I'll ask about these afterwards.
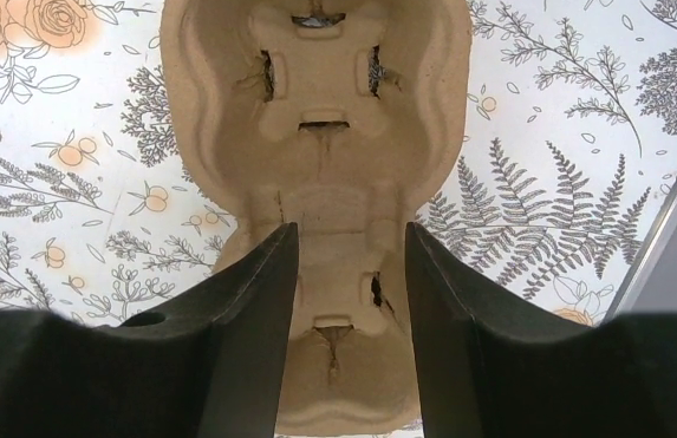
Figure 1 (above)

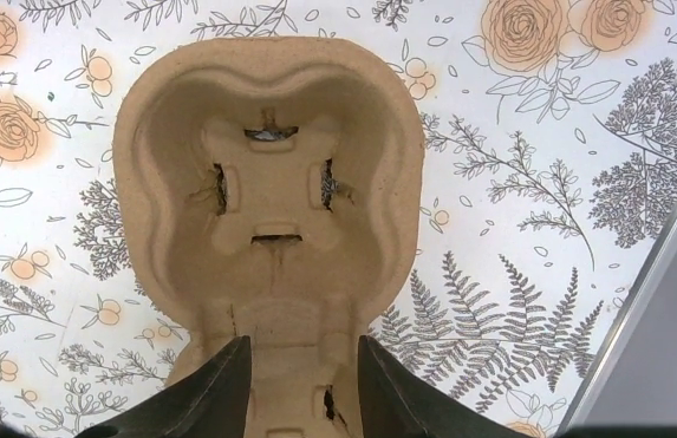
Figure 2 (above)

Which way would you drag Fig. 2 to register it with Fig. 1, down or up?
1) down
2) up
2

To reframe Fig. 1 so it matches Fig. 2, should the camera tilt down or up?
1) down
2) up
2

